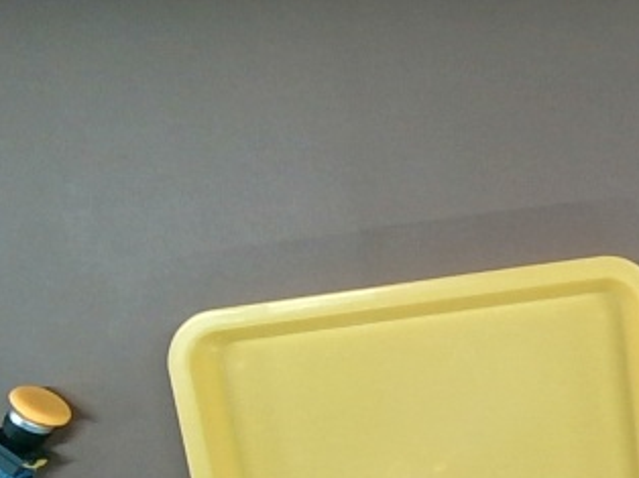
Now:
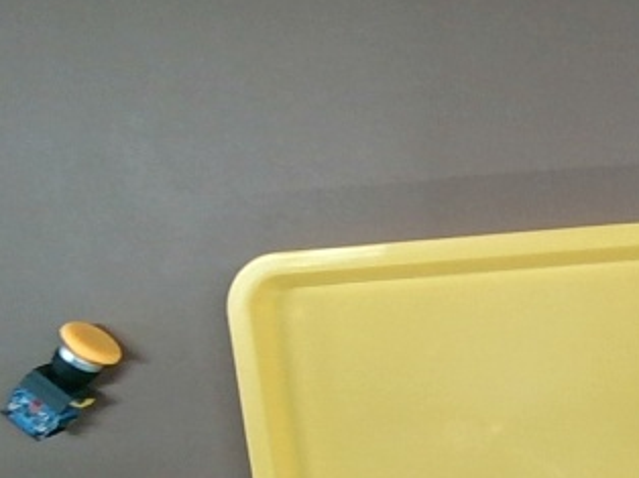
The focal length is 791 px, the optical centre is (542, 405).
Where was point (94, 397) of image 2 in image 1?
[47, 458]
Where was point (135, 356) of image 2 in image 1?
[85, 416]
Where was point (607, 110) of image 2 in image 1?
[528, 153]
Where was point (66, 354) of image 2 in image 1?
[15, 418]
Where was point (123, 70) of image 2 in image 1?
[59, 142]
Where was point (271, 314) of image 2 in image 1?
[211, 369]
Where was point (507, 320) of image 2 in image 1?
[444, 361]
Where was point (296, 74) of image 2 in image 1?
[225, 136]
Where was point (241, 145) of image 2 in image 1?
[176, 207]
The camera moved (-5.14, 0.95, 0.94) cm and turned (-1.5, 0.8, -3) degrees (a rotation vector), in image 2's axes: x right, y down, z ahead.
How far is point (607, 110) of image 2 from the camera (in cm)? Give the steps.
In image 1: (528, 153)
Lens distortion: small
With the camera's turn undone = (528, 153) rotated by (1.5, -0.8, 3) degrees = (531, 129)
Disparity in x = 531 − 607 = -76 px
Pixels from centre = 531 − 542 = -11 px
Depth = (focal length × move right − pixels from centre × move ahead) ÷ disparity = (791 × (-5.14) − (-11) × 0.94) ÷ (-76) = (-4065.74 − (-10.34)) ÷ (-76) = -4055.4 ÷ (-76) = 53.4 cm
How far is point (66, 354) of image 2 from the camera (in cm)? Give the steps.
In image 1: (15, 418)
Lens distortion: too large to triangulate
Depth by eye ≈ 51.8 cm
